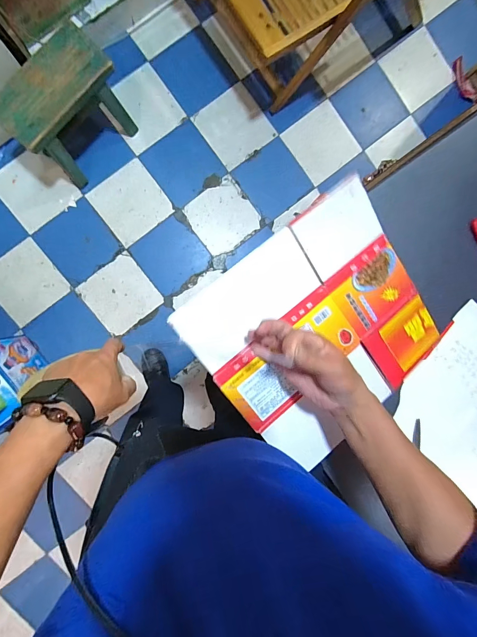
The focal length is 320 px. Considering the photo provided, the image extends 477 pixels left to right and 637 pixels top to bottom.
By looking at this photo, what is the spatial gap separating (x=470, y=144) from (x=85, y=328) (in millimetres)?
1219

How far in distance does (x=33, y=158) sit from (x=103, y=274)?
47.4 cm

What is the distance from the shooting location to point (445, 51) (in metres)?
1.31

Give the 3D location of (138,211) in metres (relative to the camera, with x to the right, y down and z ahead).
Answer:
(-0.376, -0.402, 1.212)

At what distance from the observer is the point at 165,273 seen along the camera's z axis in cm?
124.9

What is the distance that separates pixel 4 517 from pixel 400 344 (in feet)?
1.74

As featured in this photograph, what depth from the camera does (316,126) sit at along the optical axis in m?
1.29

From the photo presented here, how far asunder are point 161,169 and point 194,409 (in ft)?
3.03

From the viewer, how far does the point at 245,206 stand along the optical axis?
1.26 meters

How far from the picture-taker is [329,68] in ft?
4.17

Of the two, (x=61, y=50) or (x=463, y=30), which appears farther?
(x=463, y=30)

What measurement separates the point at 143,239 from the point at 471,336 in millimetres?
1075

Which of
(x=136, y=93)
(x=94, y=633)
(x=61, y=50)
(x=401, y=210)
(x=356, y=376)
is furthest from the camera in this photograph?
(x=136, y=93)

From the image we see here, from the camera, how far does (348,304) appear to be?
0.48 m

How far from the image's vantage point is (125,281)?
122.6 cm

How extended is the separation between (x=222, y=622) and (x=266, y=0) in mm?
1327

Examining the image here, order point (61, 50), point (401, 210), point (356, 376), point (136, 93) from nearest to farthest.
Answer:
1. point (356, 376)
2. point (401, 210)
3. point (61, 50)
4. point (136, 93)

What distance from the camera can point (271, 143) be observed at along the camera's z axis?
1271 mm

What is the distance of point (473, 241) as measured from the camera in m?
0.55

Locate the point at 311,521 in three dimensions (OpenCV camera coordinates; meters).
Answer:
(0.055, 0.154, 0.243)

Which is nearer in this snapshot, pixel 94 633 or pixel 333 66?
pixel 94 633

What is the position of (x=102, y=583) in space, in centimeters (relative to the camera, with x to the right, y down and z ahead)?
(-9.9, 19.4, 23.5)

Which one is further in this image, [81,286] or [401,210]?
[81,286]
